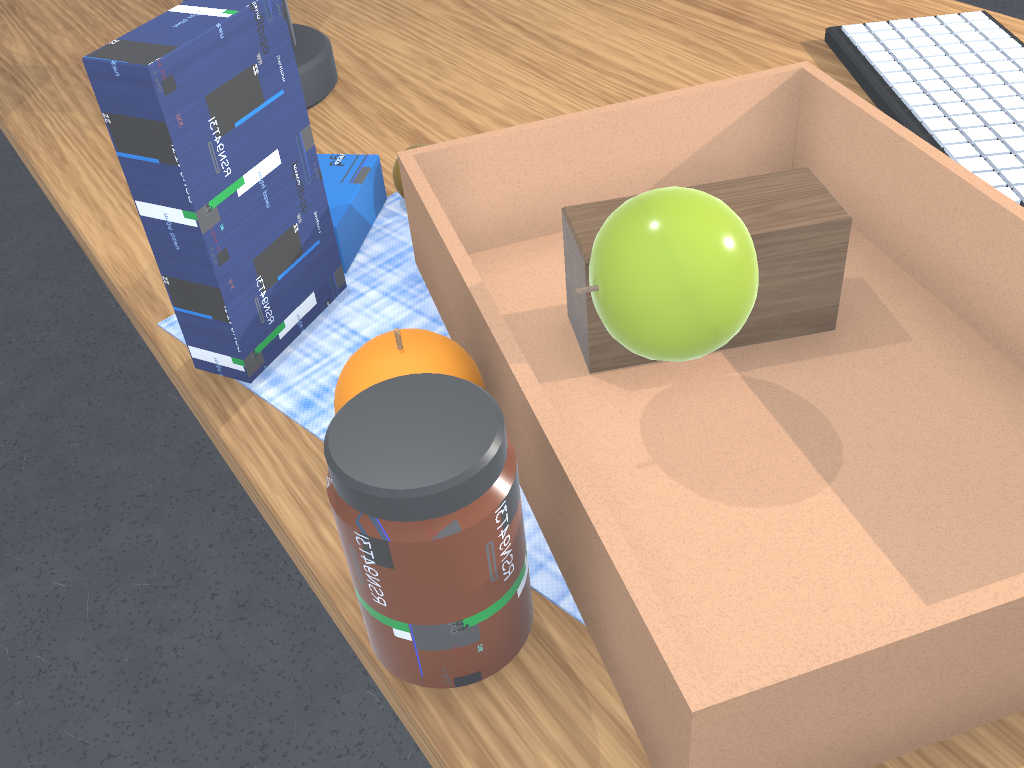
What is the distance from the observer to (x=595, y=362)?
1.693 ft

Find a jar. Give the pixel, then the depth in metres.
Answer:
[432, 527], 0.331 metres

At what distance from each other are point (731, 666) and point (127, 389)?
1644 millimetres

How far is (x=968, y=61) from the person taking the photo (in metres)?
0.738

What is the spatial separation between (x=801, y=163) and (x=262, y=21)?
0.344 meters

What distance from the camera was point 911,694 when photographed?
1.073 ft

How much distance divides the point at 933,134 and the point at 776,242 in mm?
246

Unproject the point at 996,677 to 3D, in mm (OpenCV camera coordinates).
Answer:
(163, 99, 339)

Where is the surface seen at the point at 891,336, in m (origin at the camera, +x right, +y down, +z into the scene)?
(0.197, -0.025, 0.525)

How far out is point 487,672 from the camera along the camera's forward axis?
1.261ft

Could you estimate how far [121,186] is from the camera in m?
0.734

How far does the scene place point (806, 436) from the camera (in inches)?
18.65

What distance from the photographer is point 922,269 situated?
0.551 meters

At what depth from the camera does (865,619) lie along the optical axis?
394mm

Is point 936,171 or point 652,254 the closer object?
point 652,254

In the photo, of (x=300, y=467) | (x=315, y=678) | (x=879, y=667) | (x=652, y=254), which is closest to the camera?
(x=879, y=667)

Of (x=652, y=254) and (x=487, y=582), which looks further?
(x=652, y=254)

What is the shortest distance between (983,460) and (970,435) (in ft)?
0.054
